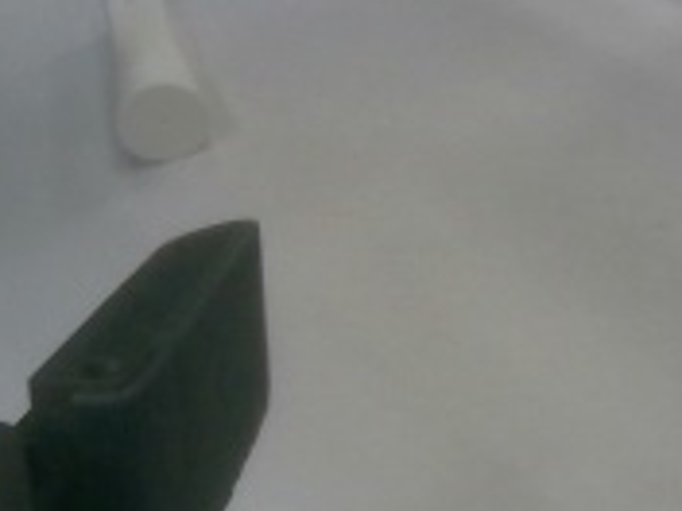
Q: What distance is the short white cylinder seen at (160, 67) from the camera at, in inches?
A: 10.1 inches
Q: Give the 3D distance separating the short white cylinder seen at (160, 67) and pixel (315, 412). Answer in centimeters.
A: 12.0 centimeters
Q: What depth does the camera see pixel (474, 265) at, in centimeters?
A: 21.5 centimeters
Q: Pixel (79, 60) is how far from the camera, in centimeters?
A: 31.1 centimeters
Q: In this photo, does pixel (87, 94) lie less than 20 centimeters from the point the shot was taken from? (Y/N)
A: N
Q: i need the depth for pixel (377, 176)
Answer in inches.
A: 9.6 inches
